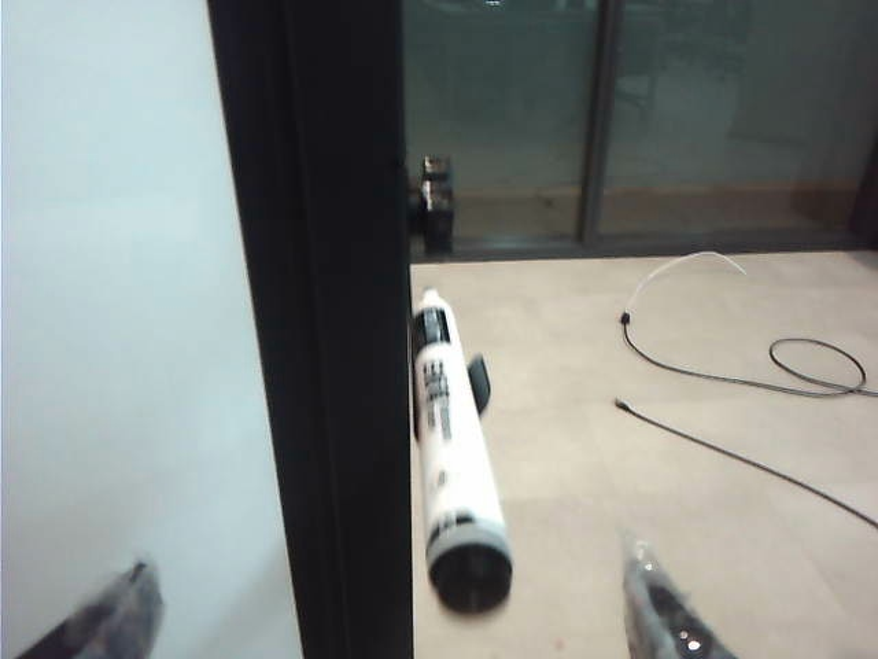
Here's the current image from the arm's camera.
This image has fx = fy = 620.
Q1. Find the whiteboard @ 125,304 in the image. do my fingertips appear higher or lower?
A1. The fingertips are lower in the image.

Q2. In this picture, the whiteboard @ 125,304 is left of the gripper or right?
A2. The whiteboard @ 125,304? left.

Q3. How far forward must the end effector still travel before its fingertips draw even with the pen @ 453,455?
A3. Approx. 3.7 centimetres.

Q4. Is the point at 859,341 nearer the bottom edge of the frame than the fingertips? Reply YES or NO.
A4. NO.

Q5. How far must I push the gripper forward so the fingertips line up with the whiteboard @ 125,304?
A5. Roughly 6.4 centimetres.

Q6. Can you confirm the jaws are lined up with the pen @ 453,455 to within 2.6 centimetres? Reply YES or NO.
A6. YES

